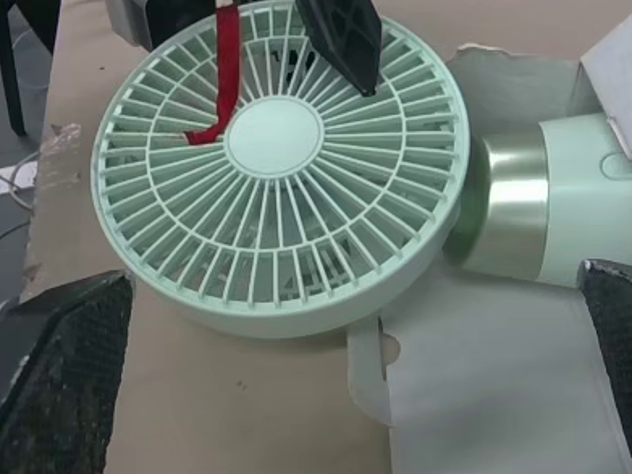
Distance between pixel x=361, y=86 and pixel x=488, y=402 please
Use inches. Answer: 5.0 inches
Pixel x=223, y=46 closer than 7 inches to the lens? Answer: nope
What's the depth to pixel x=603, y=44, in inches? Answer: 9.1 inches
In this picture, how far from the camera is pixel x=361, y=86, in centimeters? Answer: 23.4 centimeters
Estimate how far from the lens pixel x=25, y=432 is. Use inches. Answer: 2.5 inches
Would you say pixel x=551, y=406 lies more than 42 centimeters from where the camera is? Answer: nope
